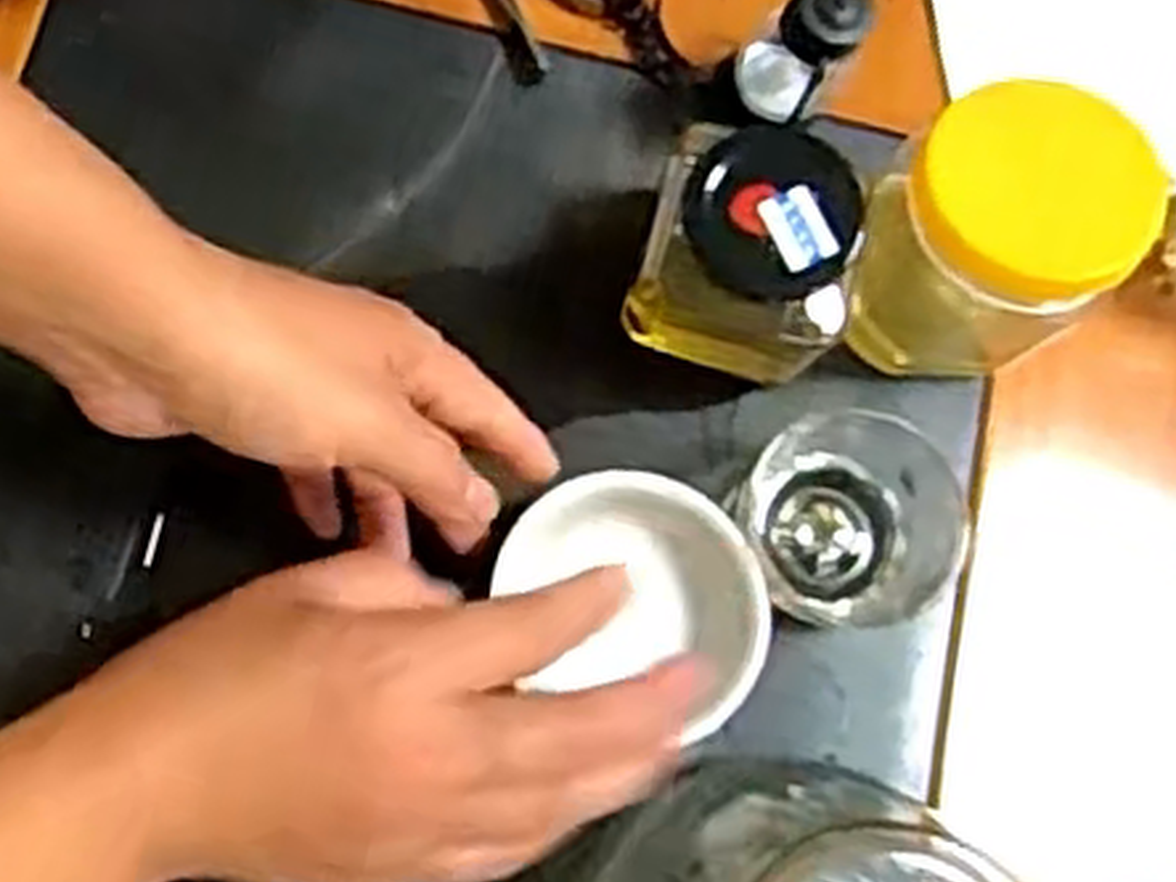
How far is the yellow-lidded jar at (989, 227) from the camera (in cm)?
51.6
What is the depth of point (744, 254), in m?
0.497
